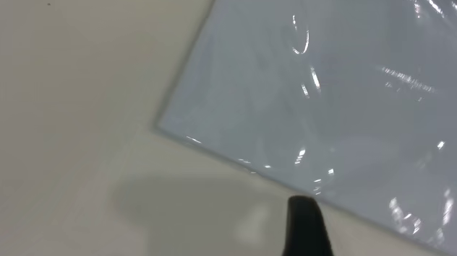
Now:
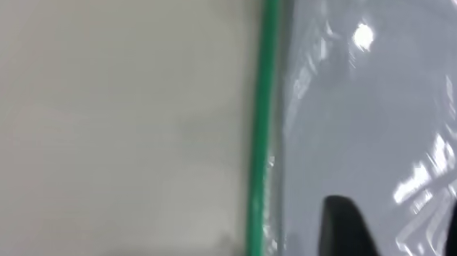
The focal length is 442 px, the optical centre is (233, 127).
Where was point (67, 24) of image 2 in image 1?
[193, 6]
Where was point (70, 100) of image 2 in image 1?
[173, 63]
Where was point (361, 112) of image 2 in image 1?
[384, 159]
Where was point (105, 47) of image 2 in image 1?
[213, 33]
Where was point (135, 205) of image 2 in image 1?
[188, 157]
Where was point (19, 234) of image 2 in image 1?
[105, 143]
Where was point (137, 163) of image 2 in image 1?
[201, 127]
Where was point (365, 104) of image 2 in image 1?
[391, 154]
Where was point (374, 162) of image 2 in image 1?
[377, 201]
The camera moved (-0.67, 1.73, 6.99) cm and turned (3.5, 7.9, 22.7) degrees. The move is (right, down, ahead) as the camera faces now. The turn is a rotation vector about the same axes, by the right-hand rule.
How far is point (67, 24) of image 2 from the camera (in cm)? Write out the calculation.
In image 1: (193, 6)
Lens distortion: small
With the camera's turn undone = (193, 6) rotated by (-3.5, -7.9, -22.7) degrees = (93, 68)
Shift in y = 68 − 24 = 44 px
Pixels from centre = 68 − 127 = -59 px
Depth = (focal length × move down − pixels from centre × move ahead) / shift = (442 × 1.73 − (-59) × 6.99) / 44 = (764.66 − (-412.41)) / 44 = 1177.07 / 44 = 26.8 cm
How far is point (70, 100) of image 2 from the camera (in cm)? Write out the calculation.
In image 1: (173, 63)
Lens distortion: small
With the camera's turn undone = (173, 63) rotated by (-3.5, -7.9, -22.7) degrees = (96, 129)
Shift in y = 129 − 100 = 29 px
Pixels from centre = 129 − 127 = 2 px
Depth = (focal length × move down − pixels from centre × move ahead) / shift = (442 × 1.73 − 2 × 6.99) / 29 = (764.66 − 13.98) / 29 = 750.68 / 29 = 25.9 cm
